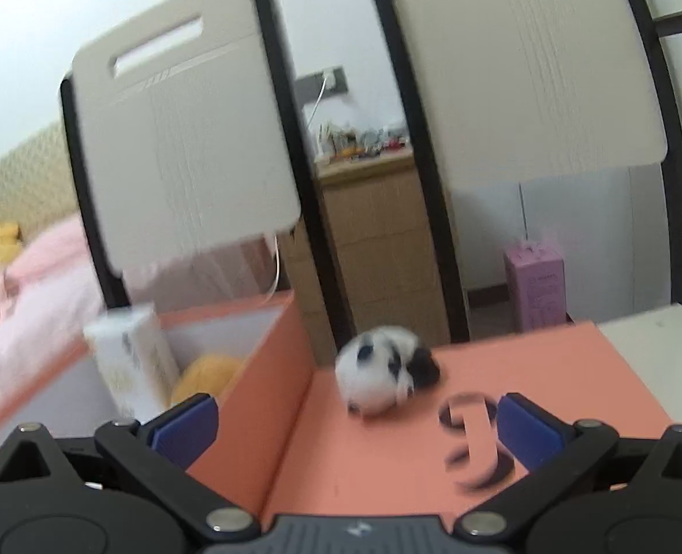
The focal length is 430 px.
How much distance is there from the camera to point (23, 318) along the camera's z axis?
507mm

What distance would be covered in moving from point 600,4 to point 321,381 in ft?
1.768

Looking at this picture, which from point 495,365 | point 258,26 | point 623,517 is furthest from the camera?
point 258,26

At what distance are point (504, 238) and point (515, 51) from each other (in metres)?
1.015

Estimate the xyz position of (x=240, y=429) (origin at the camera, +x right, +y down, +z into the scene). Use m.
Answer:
(-0.070, 0.105, 0.280)

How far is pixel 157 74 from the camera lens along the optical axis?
46.4 cm

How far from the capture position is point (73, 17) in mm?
1198

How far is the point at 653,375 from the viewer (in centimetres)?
32.7

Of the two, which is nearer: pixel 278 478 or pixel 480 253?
pixel 278 478

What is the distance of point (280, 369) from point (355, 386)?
0.273ft

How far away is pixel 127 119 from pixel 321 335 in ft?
2.198

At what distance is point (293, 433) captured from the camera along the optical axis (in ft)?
1.164

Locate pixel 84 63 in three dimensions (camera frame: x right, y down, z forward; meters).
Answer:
(-0.365, -0.306, 0.476)

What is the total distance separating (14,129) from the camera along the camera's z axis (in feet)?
4.394

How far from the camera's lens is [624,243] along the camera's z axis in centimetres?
65.1

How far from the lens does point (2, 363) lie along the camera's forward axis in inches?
15.04

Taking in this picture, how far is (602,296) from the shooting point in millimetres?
794

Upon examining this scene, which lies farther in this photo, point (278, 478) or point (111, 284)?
point (111, 284)

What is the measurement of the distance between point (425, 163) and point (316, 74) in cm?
95.5

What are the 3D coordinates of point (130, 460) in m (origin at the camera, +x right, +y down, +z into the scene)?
(-0.040, 0.034, 0.069)

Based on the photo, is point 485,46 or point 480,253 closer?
point 485,46

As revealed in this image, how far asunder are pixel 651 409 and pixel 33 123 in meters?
1.963

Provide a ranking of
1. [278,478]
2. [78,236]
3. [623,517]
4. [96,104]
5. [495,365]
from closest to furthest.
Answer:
1. [623,517]
2. [278,478]
3. [495,365]
4. [96,104]
5. [78,236]
